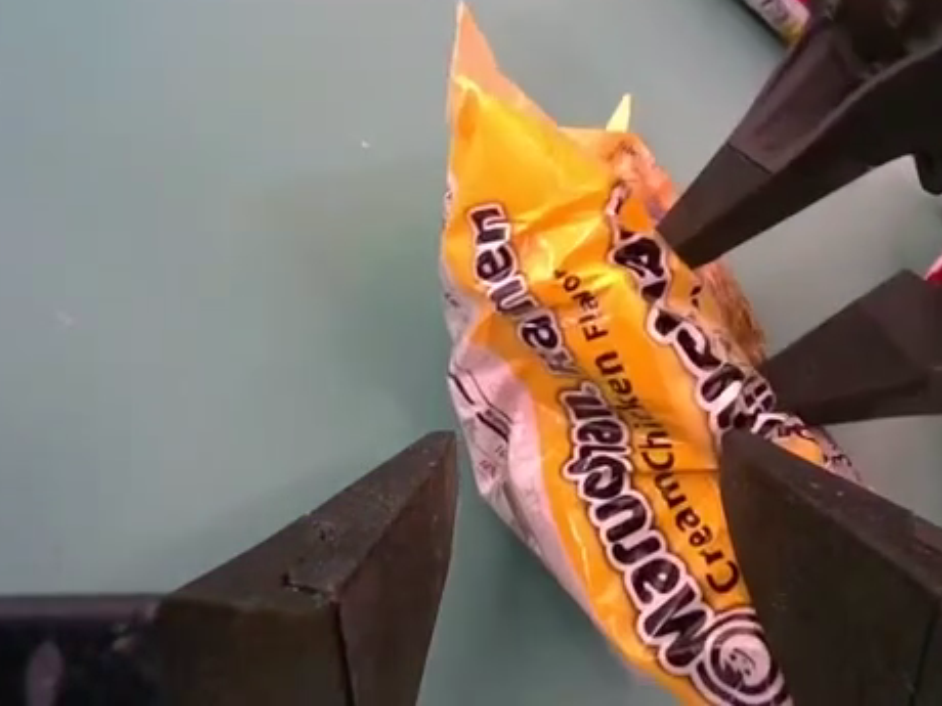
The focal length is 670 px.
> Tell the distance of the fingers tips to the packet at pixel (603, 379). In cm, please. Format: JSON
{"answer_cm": 1.4}
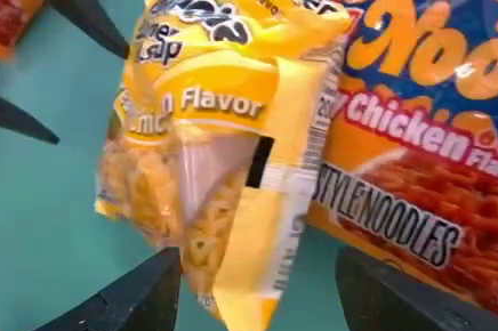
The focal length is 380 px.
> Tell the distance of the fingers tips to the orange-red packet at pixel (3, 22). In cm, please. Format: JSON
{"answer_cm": 28.5}
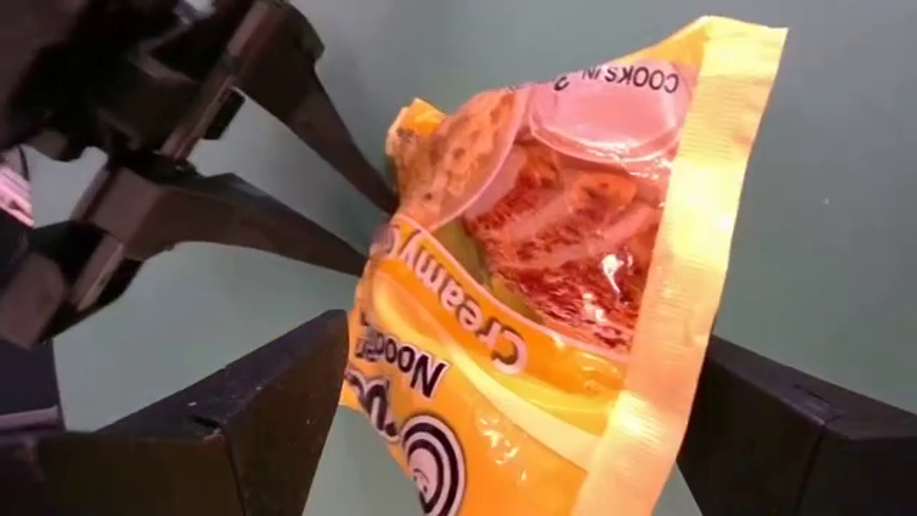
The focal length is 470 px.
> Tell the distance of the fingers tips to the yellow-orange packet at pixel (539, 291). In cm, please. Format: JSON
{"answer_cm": 2.3}
